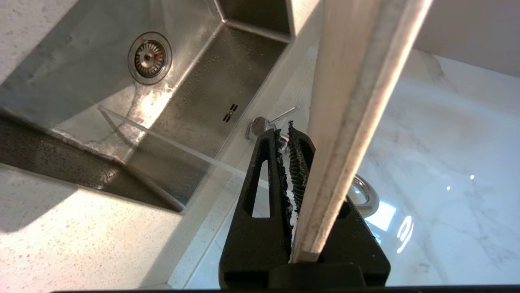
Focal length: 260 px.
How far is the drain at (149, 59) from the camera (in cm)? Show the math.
Real span: about 11.3 cm
Edges: (149, 32), (149, 84)
Span in pixels = 84 - 32 = 52 px
Depth = focal length * real span / span in pixels = 260 * 11.3 / 52 = 56.5 cm
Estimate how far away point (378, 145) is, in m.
0.634
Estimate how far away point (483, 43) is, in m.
0.595
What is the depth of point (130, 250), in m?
0.442
